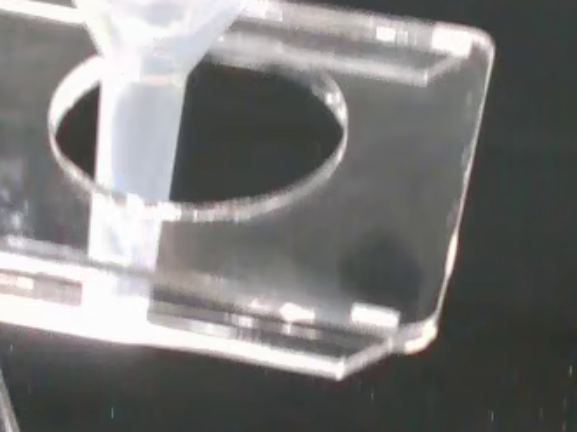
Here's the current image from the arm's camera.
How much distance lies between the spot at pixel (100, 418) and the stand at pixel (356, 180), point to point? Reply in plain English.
The vector from the spot at pixel (100, 418) to the stand at pixel (356, 180) has a length of 22.7 cm.

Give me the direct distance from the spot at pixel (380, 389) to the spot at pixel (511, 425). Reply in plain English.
Taking depth into account, the spot at pixel (380, 389) and the spot at pixel (511, 425) are 4.8 cm apart.

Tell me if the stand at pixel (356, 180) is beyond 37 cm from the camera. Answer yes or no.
No

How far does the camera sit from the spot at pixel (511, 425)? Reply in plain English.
The estimated depth of the spot at pixel (511, 425) from the camera is 36.1 cm.

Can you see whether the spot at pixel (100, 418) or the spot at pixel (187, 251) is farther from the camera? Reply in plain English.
Ranking the spot at pixel (100, 418) and the spot at pixel (187, 251) by depth, the farther comes out as the spot at pixel (100, 418).

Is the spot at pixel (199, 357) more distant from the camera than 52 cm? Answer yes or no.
No

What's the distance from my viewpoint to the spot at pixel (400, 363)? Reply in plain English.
Looking through the camera, the spot at pixel (400, 363) is about 38.3 cm away.

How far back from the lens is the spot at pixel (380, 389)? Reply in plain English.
The spot at pixel (380, 389) appears at a camera distance of 37.3 cm.

